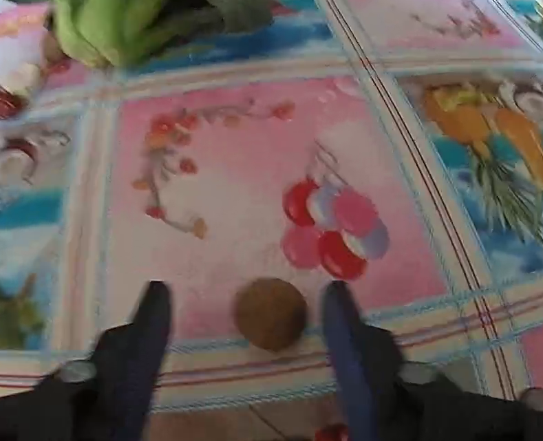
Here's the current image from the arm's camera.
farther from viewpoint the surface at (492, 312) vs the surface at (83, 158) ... The surface at (83, 158)
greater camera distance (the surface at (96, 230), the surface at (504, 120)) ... The surface at (504, 120)
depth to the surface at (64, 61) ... 216mm
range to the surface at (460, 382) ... 122mm
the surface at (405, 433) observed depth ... 69mm
